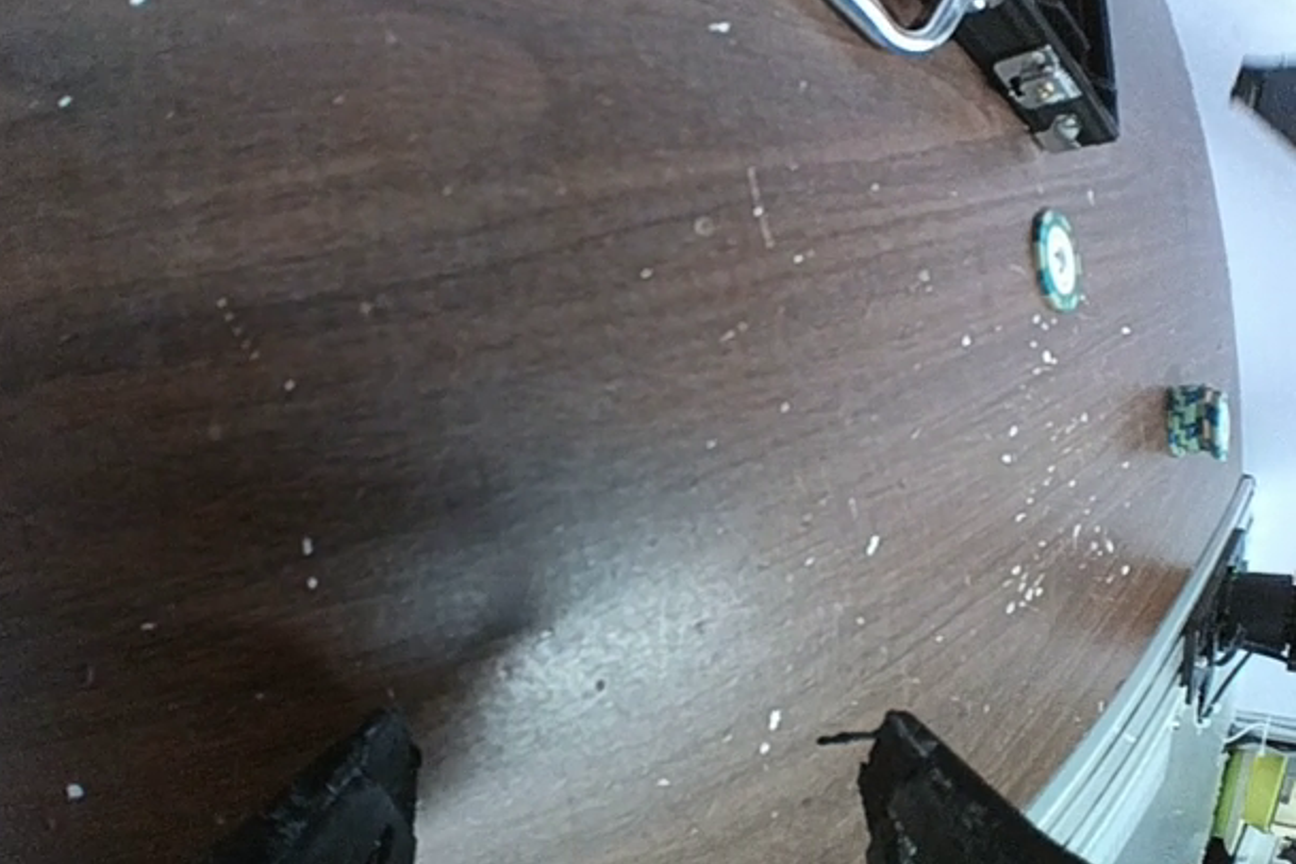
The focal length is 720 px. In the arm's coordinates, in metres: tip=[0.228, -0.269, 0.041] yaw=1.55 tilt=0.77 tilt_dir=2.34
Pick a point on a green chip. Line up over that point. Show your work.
Green chip: at (1056, 254)
Spot straight below the gripper: (539, 691)
Offset right in the image ≈ 0.211 m
Offset up in the image ≈ 0.116 m
Image right, in the arm's axes = (cos(yaw), sin(yaw)) = (cos(1.55), sin(1.55)) = (0.021, 1.000)
Image up, in the arm's axes = (-sin(yaw), cos(yaw)) = (-1.000, 0.021)
Move = offset right × image right + offset up × image up = 0.211 × (0.021, 1.000) + 0.116 × (-1.000, 0.021) = (-0.112, 0.213) m
New position = tip + move = (0.228, -0.269) + (-0.112, 0.213) = (0.116, -0.056) m
Distance to move = √((-0.112)² + 0.213²) = 0.241 m
Lined up before the move (within 0.02 m)? 0.241 ≥ 0.02, so no
